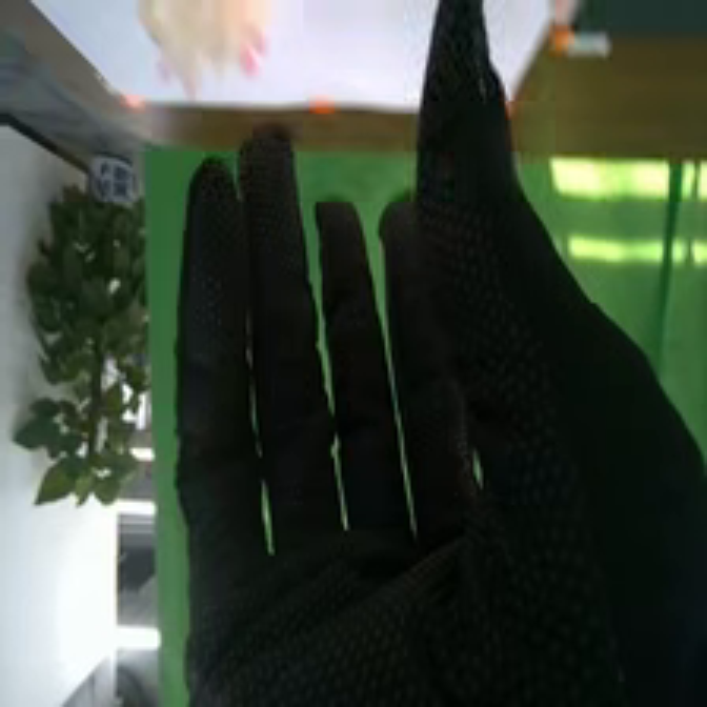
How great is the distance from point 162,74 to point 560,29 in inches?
10.49

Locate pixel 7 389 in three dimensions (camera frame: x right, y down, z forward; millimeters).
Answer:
(-2091, 130, 2123)

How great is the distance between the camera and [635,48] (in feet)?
0.708

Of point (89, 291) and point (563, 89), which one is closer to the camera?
point (563, 89)

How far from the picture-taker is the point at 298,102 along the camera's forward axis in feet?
0.936

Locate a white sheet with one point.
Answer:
[339, 61]

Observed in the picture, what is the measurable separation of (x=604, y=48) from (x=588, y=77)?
0.022 meters

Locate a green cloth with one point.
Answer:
[632,285]

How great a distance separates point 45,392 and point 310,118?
2848mm

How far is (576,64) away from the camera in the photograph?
0.746 ft

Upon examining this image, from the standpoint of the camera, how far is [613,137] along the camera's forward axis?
0.965 ft

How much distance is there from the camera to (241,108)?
0.297m

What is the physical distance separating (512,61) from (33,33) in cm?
31.0

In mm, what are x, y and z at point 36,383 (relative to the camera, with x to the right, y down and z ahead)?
(-2051, 116, 2262)

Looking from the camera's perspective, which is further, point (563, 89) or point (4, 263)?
point (4, 263)

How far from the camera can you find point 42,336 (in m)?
2.270

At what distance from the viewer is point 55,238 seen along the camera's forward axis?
2319 millimetres

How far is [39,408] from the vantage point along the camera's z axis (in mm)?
2254
